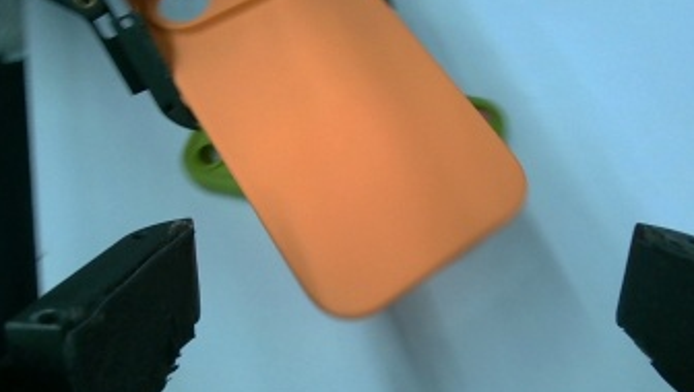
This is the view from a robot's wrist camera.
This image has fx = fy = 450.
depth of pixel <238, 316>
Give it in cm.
19.5 centimetres
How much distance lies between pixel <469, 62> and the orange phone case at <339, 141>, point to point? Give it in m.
0.145 metres
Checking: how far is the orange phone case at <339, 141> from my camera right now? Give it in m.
0.135 metres
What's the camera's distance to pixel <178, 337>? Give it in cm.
7.6 centimetres
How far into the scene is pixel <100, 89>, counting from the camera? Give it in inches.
9.9 inches
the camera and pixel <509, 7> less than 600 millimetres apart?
yes
